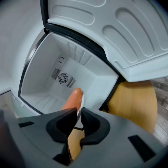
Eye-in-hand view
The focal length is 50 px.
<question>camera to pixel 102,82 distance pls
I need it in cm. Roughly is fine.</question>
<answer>33 centimeters</answer>
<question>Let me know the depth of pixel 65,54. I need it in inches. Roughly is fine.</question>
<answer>13 inches</answer>
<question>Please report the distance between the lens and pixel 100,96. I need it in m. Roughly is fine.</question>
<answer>0.28 meters</answer>
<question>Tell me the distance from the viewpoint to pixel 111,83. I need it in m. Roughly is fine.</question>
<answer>0.25 meters</answer>
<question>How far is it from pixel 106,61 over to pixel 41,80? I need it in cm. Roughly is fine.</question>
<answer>44 centimeters</answer>
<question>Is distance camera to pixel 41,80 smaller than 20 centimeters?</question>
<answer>no</answer>
